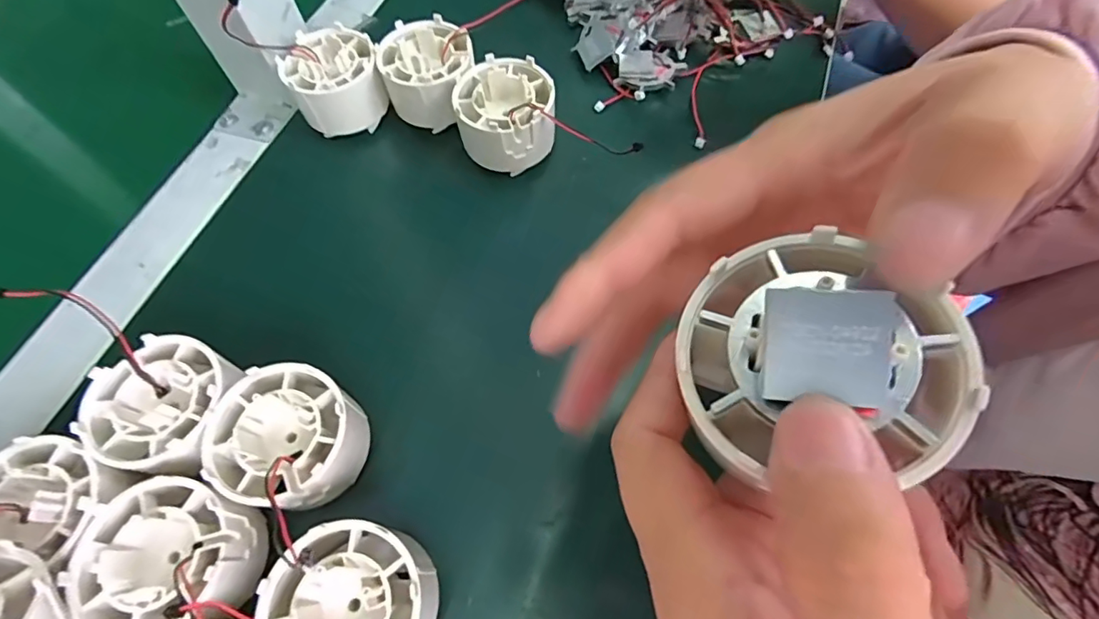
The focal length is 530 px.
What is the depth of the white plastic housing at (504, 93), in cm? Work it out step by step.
Opposite edges: (511, 57), (511, 176)
True span ≈ 6.4 cm
Apparent span = 176 - 57 = 119 px
Depth = focal length · true span / apparent span = 530 · 6.4 / 119 = 28.5 cm
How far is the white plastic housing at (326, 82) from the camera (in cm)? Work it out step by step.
Opposite edges: (320, 28), (349, 135)
True span ≈ 6.3 cm
Apparent span = √((349 - 320)² + (135 - 28)²) = 111 px
Depth = focal length · true span / apparent span = 530 · 6.3 / 111 = 30.1 cm
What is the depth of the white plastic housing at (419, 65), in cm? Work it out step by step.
Opposite edges: (435, 12), (435, 134)
True span ≈ 6.9 cm
Apparent span = 134 - 12 = 122 px
Depth = focal length · true span / apparent span = 530 · 6.9 / 122 = 30.0 cm
